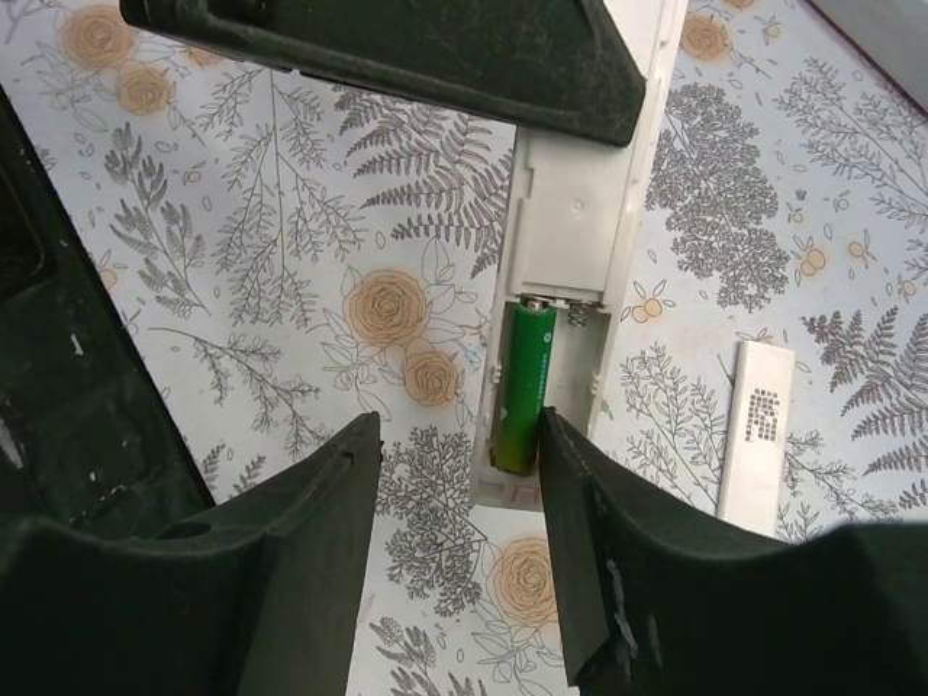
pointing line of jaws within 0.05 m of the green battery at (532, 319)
yep
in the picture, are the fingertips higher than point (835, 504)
yep
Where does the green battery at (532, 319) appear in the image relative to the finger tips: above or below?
above
